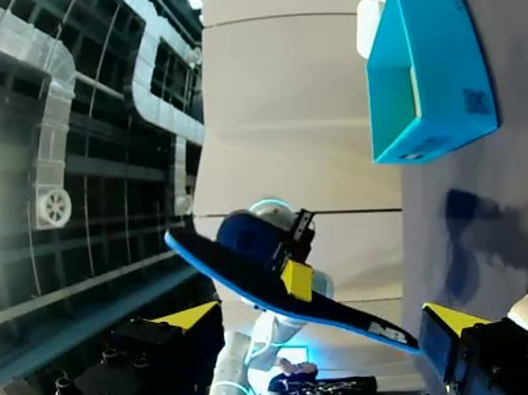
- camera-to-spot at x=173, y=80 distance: 538 centimeters
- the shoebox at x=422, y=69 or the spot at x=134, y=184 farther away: The spot at x=134, y=184
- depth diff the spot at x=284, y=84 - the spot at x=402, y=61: 119 centimeters
